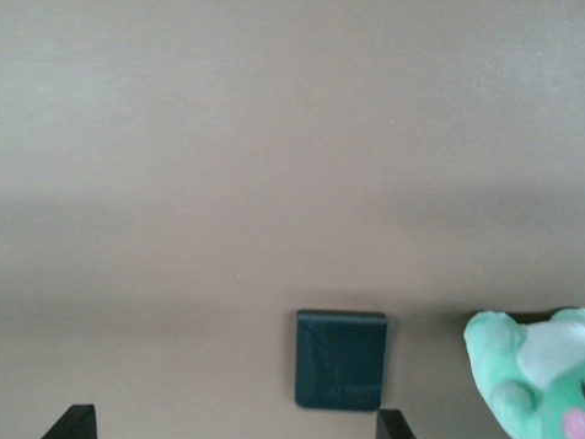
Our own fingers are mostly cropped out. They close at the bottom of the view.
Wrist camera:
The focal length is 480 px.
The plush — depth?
About 0.251 m
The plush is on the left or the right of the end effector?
Right
